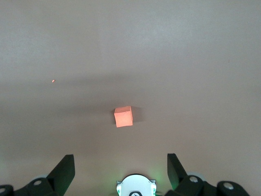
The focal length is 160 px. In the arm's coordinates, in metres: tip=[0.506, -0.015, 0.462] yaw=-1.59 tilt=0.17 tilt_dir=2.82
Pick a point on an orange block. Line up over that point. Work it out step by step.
Orange block: pixel (123, 116)
Where the gripper would land: (133, 80)
Error right in the picture ≈ -0.037 m
Error up in the picture ≈ -0.125 m
Picture right, in the arm's axes = (cos(yaw), sin(yaw)) = (cos(-1.59), sin(-1.59)) = (-0.019, -1.000)
Picture up, in the arm's axes = (-sin(yaw), cos(yaw)) = (1.000, -0.019)
Move = error right × picture right + error up × picture up = -0.037 × (-0.019, -1.000) + (-0.125) × (1.000, -0.019) = (-0.124, 0.039) m
New position = tip + move = (0.506, -0.015) + (-0.124, 0.039) = (0.382, 0.024) m
Distance to move = √((-0.124)² + 0.039²) = 0.130 m
Already lined up (within 0.02 m)? 0.130 ≥ 0.02, so no
